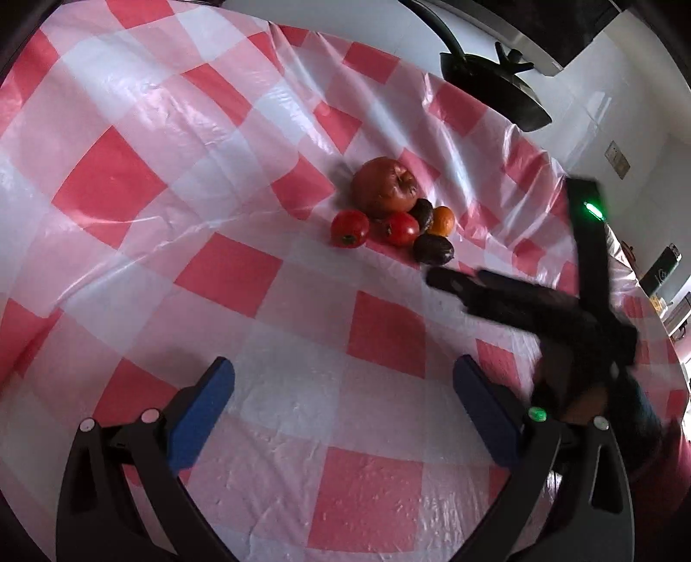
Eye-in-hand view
how far away is the spot at pixel (191, 190) from the camera in this shot
I need it in centimetres.

14.1 cm

camera to the spot at pixel (439, 477) distance pls
I need it in centimetres.

11.6 cm

How much extra depth does the spot at pixel (367, 254) have over the spot at pixel (185, 83)? I need it in centimetres.

12.8 cm

If you measured straight from the spot at pixel (189, 323) to the spot at pixel (367, 254) with a ruler, what would you get? I need it in centimetres.

15.3 cm

which is deeper the spot at pixel (370, 114) or the spot at pixel (189, 323)

the spot at pixel (370, 114)

Depth estimate for the spot at pixel (125, 189), please. I need it in centimetres.

10.3 cm

